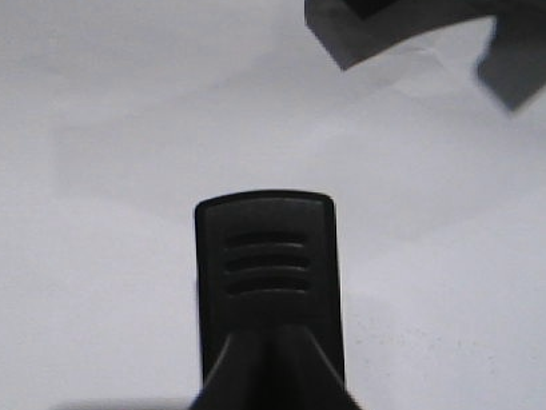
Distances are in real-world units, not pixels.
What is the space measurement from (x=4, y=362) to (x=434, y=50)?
7.95 inches

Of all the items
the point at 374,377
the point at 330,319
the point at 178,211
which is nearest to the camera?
the point at 330,319

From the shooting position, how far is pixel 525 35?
0.267 m

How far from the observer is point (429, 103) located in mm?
259

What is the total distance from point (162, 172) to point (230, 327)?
0.116 metres

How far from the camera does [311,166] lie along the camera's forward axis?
9.83 inches

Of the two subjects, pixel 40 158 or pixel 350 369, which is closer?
pixel 350 369

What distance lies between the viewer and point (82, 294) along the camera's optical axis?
0.236 metres

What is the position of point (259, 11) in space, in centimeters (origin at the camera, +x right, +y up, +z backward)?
(-0.6, 8.2, -28.0)

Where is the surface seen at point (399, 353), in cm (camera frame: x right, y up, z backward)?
(4.2, -5.0, -22.1)

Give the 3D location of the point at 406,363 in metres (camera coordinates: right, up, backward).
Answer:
(0.044, -0.053, -0.220)

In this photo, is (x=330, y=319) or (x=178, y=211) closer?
(x=330, y=319)

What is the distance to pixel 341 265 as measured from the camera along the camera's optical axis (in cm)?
23.1

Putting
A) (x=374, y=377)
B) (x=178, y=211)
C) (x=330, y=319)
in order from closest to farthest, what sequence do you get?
(x=330, y=319) → (x=374, y=377) → (x=178, y=211)

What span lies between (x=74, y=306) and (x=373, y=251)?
0.109 m

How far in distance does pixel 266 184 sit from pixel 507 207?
88 millimetres

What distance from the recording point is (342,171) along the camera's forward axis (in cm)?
24.8

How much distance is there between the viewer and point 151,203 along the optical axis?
0.811 ft

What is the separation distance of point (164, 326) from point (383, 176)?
0.097m

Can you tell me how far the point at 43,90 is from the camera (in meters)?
0.266

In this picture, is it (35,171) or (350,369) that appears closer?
(350,369)

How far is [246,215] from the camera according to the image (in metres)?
0.148

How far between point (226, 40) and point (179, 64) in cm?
2.2
